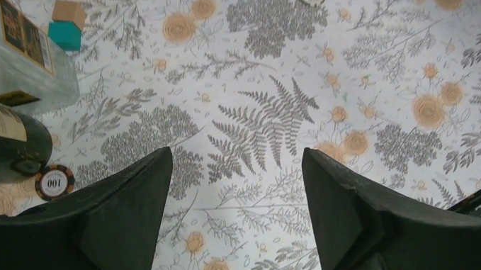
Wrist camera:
Which half of the photo could you skip when looking for the poker chip at (54, 180), left or right?
right
Sorting the image centre and the poker chip at (54, 180) by x descending, which comes first, the object or the centre?
the centre
